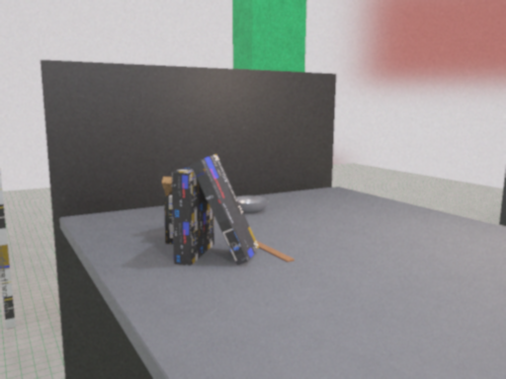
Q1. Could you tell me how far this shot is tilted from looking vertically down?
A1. around 79°

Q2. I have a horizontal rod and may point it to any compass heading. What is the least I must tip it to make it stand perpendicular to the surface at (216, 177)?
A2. around 25°

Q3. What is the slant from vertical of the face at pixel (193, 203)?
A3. around 0°

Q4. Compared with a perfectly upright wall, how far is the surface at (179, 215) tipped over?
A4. around 0°

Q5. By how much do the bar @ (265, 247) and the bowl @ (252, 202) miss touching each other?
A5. around 0.206 m

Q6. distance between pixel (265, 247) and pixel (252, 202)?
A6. around 0.356 m

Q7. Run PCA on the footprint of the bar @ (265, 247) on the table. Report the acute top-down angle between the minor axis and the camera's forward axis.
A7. around 58°

